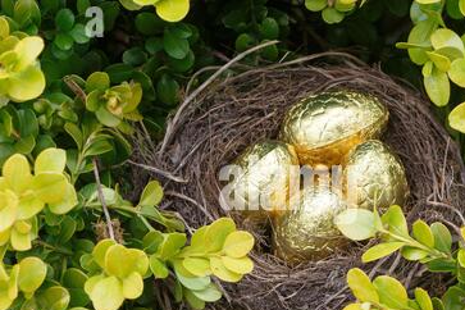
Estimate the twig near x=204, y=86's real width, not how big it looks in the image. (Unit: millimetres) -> The real width of the twig near x=204, y=86 is roughly 2 mm.
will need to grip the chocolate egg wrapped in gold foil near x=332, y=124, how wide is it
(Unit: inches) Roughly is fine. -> The chocolate egg wrapped in gold foil near x=332, y=124 has a width of 1 in.
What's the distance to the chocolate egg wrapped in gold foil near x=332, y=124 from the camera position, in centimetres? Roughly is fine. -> The estimated depth of the chocolate egg wrapped in gold foil near x=332, y=124 from the camera is 59 cm.
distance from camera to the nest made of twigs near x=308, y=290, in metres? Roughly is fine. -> The depth of the nest made of twigs near x=308, y=290 is 0.57 m.
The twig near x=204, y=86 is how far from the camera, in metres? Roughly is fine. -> The twig near x=204, y=86 sits 0.59 m from the camera.
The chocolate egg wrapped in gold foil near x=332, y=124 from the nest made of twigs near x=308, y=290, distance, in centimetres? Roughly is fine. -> The chocolate egg wrapped in gold foil near x=332, y=124 and the nest made of twigs near x=308, y=290 are 7 cm apart.
